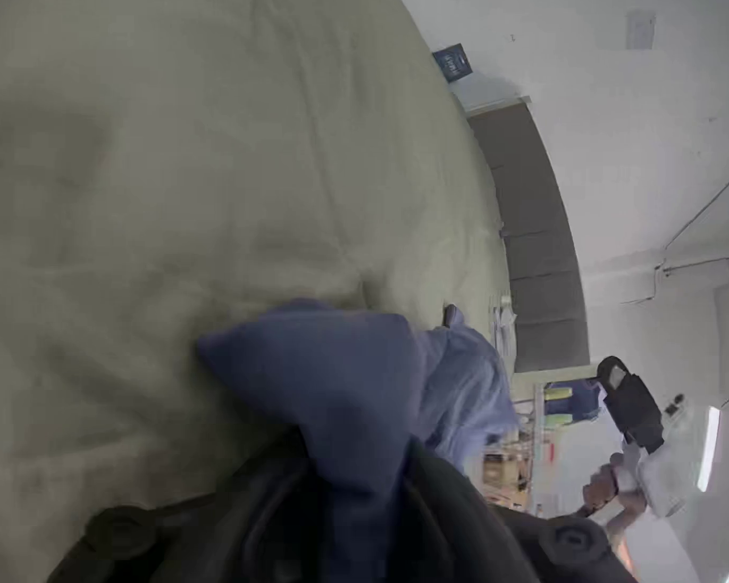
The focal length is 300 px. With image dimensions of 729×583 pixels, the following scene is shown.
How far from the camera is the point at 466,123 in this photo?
103.2cm

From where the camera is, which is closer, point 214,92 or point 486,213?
point 214,92

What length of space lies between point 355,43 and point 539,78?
4.410 ft

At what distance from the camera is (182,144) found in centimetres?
8.3

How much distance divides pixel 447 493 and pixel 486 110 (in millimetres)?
1516

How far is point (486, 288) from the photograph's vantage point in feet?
2.12

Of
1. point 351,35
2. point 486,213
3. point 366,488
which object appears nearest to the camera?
point 366,488

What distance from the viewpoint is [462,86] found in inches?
43.86

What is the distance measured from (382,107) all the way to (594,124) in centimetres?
179.0

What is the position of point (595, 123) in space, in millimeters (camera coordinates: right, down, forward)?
(1326, -947, 1210)

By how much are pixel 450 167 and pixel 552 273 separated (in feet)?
2.21

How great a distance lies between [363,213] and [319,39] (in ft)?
0.47

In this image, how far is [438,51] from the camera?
3.068 ft

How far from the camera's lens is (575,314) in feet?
2.88

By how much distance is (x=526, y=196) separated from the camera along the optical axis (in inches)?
40.10

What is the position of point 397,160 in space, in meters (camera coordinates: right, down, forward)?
(0.033, -0.124, 0.269)

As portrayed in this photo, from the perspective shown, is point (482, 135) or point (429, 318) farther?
point (482, 135)

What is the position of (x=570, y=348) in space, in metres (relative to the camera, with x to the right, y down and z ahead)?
(0.701, 0.193, 0.867)

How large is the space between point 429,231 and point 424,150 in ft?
0.43

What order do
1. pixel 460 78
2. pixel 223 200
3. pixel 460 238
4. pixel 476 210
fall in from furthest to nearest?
pixel 460 78 > pixel 476 210 > pixel 460 238 > pixel 223 200

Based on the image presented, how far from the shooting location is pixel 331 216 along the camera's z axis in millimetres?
159

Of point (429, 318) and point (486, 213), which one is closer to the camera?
point (429, 318)

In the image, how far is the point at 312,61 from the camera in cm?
16.2
